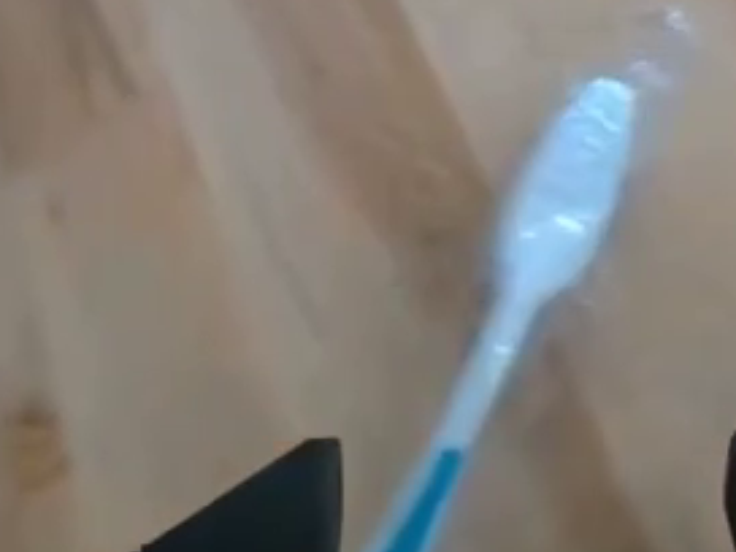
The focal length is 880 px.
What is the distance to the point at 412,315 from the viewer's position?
13.0 centimetres

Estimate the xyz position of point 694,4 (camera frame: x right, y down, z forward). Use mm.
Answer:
(46, -38, 121)

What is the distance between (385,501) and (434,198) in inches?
1.78

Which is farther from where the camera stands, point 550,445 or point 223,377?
point 223,377

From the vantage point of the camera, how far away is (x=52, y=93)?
0.582ft

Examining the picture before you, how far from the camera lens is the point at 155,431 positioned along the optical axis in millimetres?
148

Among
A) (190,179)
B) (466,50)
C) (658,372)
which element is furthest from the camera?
(190,179)

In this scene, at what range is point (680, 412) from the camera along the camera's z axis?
10.9 centimetres

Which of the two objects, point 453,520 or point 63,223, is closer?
point 453,520

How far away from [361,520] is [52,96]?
10.4cm

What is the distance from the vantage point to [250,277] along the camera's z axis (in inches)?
5.75

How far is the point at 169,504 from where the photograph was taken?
0.14 metres

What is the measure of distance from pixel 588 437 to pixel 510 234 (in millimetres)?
30

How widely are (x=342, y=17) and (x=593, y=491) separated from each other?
0.09m

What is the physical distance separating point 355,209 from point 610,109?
4.2cm

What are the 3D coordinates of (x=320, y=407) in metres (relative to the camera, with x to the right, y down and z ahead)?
(-0.007, 0.020, 0.134)

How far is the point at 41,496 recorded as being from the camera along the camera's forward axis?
0.513 feet

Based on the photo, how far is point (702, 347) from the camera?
10.9 centimetres

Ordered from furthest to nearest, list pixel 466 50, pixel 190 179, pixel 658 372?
pixel 190 179
pixel 466 50
pixel 658 372

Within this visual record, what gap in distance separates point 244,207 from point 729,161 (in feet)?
0.25

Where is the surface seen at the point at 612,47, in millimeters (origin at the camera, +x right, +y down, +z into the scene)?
(35, -33, 125)

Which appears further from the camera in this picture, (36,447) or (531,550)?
(36,447)

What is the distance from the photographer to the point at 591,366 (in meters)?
0.12
